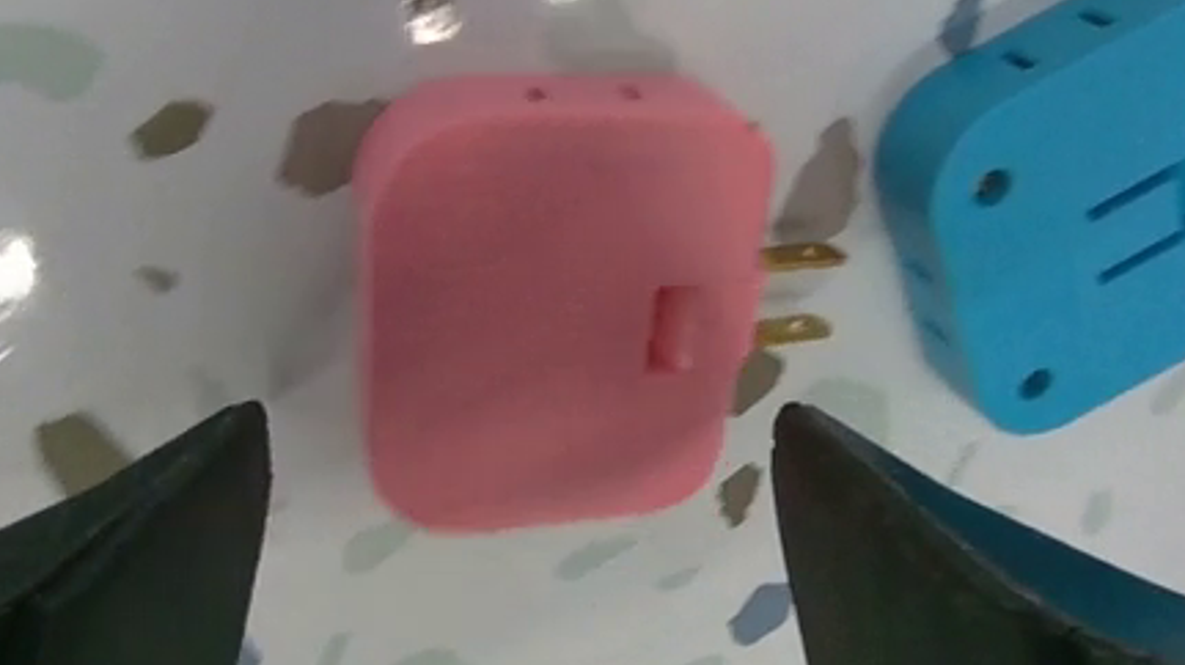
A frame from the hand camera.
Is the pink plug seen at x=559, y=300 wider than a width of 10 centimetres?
No
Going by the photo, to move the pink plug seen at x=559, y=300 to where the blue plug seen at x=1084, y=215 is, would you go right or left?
Right
